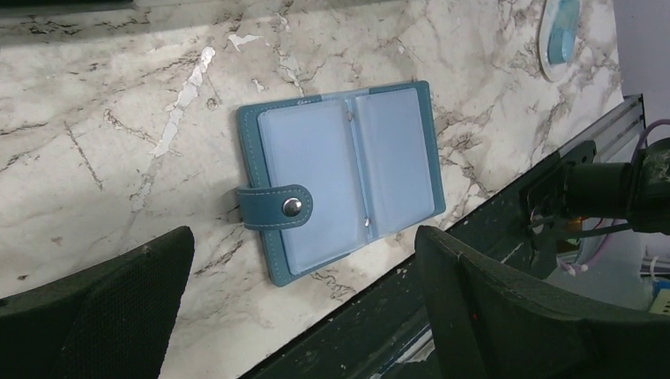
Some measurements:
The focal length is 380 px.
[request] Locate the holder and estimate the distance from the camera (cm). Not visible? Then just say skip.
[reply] 302,239, 22.5 cm
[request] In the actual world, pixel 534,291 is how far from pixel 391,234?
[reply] 19.3 cm
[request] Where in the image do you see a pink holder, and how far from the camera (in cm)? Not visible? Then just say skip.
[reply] skip
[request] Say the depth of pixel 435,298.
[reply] 12.7 cm
